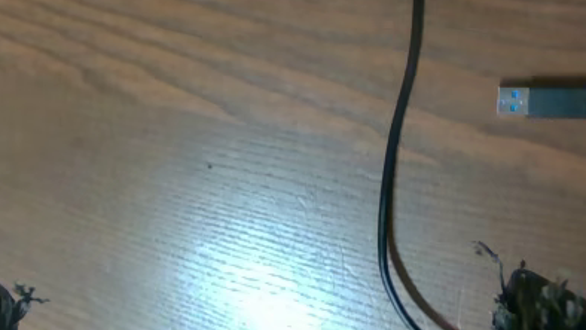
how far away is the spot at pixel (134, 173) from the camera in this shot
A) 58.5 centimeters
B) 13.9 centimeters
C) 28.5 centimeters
C) 28.5 centimeters

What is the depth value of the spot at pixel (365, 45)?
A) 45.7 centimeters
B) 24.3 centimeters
B) 24.3 centimeters

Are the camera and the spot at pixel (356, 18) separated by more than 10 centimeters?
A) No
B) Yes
B) Yes

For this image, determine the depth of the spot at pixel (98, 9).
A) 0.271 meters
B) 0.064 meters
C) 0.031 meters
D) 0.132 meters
A) 0.271 meters

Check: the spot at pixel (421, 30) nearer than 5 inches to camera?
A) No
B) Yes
A) No

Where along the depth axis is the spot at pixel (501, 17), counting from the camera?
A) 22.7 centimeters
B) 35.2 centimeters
A) 22.7 centimeters

